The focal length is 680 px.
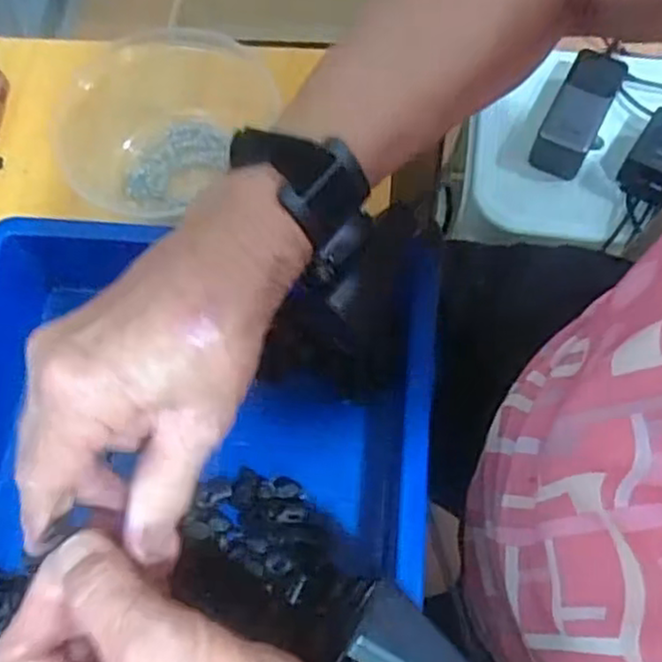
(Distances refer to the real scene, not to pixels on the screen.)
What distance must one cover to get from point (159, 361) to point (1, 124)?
0.325 metres

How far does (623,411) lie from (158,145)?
339 millimetres

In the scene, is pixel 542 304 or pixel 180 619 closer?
pixel 180 619

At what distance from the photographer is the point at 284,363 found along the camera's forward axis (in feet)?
1.296

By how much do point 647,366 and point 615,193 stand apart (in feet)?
1.663

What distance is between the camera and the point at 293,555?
35.3cm

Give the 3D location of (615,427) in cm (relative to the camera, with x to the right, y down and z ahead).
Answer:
(11.9, 4.0, 28.6)

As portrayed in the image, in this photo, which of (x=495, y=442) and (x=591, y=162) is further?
(x=591, y=162)

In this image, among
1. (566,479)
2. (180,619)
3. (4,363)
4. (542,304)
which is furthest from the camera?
(542,304)

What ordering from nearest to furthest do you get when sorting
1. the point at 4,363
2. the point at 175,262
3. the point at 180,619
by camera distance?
the point at 180,619
the point at 175,262
the point at 4,363

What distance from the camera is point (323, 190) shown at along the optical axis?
0.270 meters

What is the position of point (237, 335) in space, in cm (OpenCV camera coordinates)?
(-3.6, 0.2, 26.3)

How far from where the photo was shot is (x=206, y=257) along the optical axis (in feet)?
0.866

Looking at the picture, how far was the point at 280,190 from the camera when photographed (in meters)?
0.268

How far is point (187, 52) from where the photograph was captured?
434mm

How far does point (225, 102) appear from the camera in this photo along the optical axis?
45.6 centimetres

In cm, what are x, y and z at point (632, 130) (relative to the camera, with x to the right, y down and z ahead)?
(32.9, -21.9, 74.9)

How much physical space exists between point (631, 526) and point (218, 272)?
0.183m

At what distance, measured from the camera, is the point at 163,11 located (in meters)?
1.286

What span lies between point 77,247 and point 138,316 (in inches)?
6.02

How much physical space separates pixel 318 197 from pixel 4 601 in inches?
9.84

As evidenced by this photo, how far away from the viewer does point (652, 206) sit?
702 mm

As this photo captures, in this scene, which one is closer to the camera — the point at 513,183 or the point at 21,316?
the point at 21,316
